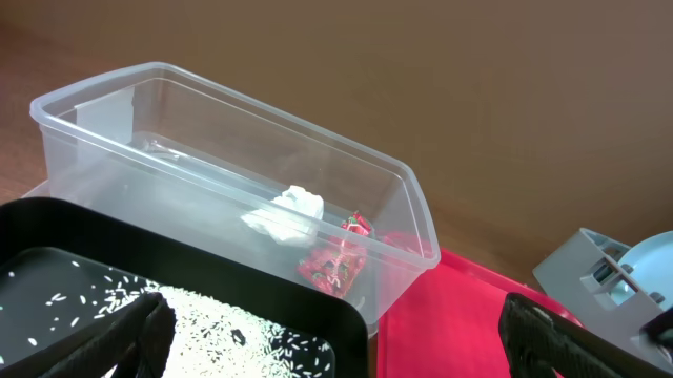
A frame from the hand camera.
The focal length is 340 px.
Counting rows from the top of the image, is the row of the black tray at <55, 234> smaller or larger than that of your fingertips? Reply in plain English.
The row number is smaller for the black tray at <55, 234>.
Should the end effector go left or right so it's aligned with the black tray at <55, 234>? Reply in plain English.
Left.
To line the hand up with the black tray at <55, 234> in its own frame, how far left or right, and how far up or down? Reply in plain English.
You'd move 0.212 meters to the left and 0.070 meters down.
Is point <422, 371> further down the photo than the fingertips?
Yes.
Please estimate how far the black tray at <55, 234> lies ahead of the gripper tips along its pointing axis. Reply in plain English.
0.142 meters in the pointing direction.
